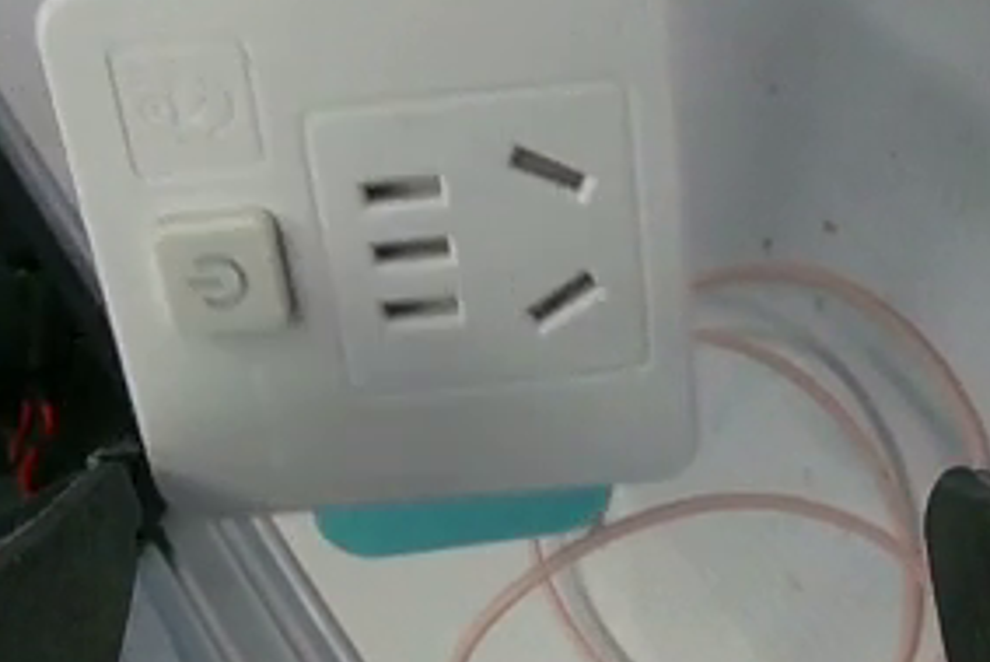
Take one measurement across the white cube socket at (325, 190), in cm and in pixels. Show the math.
Physical size ≈ 5.6 cm
Opposite edges: (86, 216), (677, 153)
Size in pixels = √((677 - 86)² + (216 - 153)²) = 594 px
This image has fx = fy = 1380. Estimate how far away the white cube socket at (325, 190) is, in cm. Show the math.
Distance = focal length × physical size / size in pixels = 1380 × 5.6 / 594 = 13.0 cm
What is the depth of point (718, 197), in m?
0.307
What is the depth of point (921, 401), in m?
0.275
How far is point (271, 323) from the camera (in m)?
0.132
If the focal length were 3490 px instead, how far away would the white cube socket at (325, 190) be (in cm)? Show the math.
Distance = focal length × physical size / size in pixels = 3490 × 5.6 / 594 = 32.9 cm
